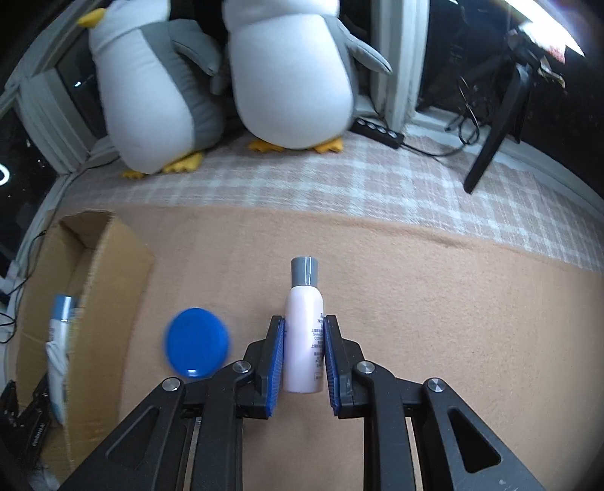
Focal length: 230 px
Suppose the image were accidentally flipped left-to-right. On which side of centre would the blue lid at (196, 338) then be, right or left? Right.
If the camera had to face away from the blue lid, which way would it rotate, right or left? Right.
